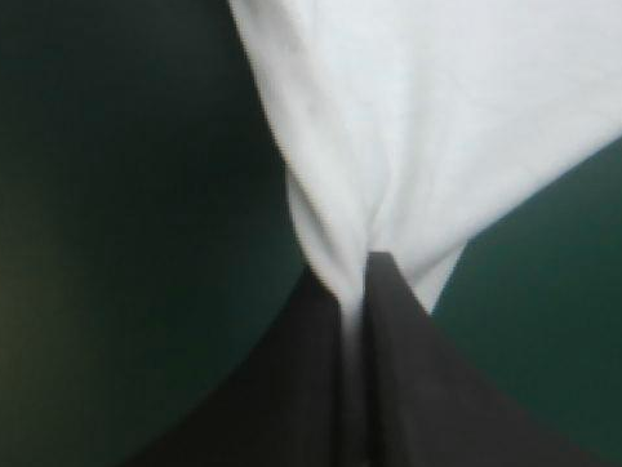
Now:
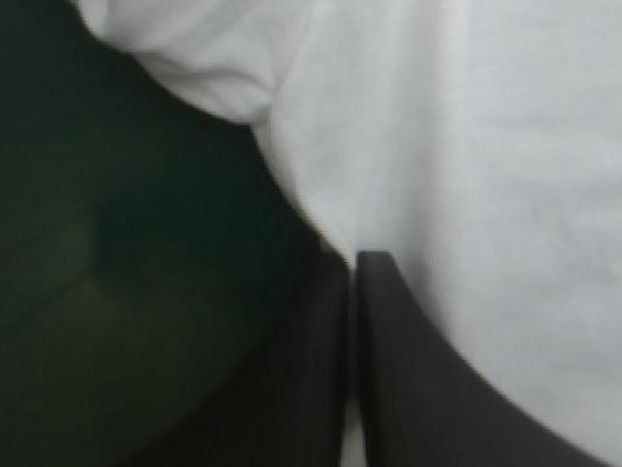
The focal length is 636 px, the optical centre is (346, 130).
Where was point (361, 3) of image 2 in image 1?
out of view
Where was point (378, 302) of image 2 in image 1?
on the gripper
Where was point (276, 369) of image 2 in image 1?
on the gripper
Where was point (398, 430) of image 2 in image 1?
on the gripper
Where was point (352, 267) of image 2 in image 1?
on the gripper
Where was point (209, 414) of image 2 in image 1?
on the gripper
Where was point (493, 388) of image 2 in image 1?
on the gripper
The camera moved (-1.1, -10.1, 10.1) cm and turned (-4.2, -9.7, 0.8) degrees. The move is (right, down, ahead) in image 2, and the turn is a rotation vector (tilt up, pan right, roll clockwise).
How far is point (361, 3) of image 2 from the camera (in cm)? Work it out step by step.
Same point in image 1: out of view, so can't triangulate
Depth by eye ≈ 12.8 cm
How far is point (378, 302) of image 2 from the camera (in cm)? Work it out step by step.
Same point in image 1: it moves with the camera, so can't triangulate
Depth by eye ≈ 9.5 cm
